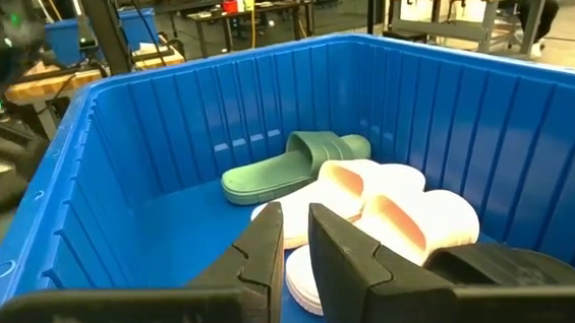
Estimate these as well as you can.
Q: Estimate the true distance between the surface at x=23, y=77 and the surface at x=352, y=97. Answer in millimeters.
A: 1655
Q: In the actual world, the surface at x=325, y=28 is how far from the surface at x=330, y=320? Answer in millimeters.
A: 5467
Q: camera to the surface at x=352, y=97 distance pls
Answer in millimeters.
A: 589
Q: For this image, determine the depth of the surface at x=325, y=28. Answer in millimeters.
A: 5107
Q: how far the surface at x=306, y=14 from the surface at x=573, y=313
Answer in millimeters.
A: 5264
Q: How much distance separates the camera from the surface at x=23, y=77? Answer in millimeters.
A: 1490
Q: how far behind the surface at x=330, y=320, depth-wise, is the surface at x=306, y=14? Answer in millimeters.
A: 4750
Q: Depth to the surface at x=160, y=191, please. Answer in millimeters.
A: 538
